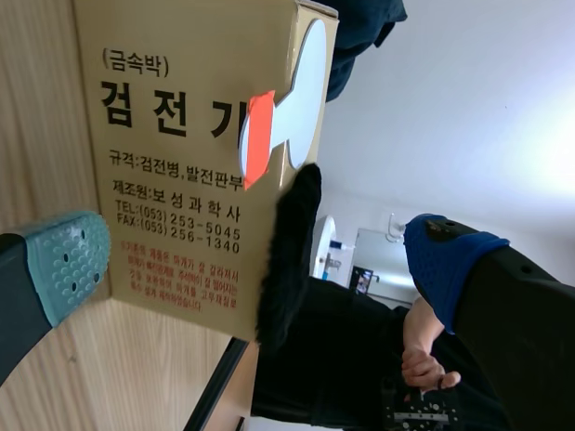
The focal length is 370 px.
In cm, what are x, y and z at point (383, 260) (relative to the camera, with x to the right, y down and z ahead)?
(71.0, 33.4, 269.6)

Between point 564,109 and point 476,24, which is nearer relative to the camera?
point 476,24

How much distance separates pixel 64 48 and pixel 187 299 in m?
0.14

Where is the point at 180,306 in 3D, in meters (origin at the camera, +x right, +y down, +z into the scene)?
(-0.062, 0.053, 0.212)

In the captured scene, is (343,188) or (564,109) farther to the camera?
(343,188)

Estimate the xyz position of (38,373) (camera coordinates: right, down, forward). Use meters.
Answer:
(-0.137, 0.087, 0.198)

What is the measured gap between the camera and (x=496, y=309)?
7.6 cm

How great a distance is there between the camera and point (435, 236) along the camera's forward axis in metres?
0.10

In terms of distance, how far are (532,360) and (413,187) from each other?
2331mm

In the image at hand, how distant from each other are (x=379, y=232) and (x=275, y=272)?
260.8 centimetres

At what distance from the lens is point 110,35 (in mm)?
157

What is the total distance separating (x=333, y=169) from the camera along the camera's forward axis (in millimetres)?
2365

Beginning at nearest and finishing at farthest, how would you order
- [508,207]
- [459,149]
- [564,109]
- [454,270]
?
[454,270] < [564,109] < [459,149] < [508,207]

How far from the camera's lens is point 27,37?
0.490 ft

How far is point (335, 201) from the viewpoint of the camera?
2.77 meters

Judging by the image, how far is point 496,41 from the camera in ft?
3.55

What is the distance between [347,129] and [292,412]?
1343 millimetres

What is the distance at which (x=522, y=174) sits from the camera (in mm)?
1740

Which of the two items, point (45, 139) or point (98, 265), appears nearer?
point (98, 265)

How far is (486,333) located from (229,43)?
132mm

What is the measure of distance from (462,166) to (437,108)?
515mm

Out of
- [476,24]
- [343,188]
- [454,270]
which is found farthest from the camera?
[343,188]

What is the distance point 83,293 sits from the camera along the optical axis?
0.10 metres
